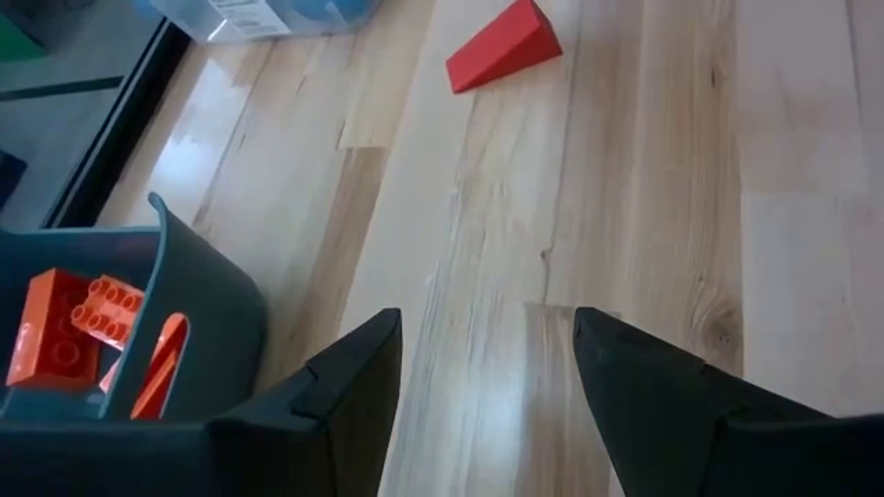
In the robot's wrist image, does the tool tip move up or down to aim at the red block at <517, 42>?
up
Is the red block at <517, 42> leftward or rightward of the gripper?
right
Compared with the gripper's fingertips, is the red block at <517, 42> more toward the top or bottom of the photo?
top
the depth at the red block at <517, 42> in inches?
approx. 9.5 inches
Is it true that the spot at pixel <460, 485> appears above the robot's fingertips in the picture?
no
